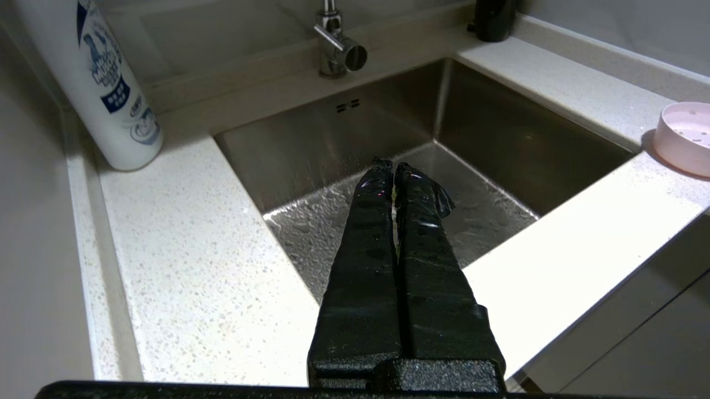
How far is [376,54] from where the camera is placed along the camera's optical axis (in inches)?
29.28

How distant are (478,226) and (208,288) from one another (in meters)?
0.52

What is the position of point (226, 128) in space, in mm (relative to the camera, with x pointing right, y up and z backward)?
(-206, 122, -572)

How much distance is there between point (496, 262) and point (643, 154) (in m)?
0.31

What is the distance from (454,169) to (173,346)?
65.6 centimetres

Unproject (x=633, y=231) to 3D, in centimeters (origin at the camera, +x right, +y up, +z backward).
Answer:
(31.5, -2.9, -40.9)

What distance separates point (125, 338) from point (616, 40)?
0.86 meters

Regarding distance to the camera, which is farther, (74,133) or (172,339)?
(74,133)

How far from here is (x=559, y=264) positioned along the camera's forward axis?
38.0cm

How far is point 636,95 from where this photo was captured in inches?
24.19

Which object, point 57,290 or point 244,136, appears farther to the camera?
point 244,136

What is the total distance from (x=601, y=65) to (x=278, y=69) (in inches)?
23.63

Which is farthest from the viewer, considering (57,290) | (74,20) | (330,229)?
(330,229)

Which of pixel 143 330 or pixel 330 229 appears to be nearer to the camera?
pixel 143 330

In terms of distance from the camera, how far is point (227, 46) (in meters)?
0.61

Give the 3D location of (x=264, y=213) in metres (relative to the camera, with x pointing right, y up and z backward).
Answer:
(-0.180, -0.015, -0.717)

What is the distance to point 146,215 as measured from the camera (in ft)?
1.44

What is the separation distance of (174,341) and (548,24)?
2.780ft

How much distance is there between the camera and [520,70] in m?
0.69

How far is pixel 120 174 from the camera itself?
1.610 feet

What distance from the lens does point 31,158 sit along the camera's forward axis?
0.38 meters

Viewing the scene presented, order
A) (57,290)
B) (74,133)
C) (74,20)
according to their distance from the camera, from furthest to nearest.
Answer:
(74,133), (74,20), (57,290)

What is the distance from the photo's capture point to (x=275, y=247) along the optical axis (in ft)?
1.30
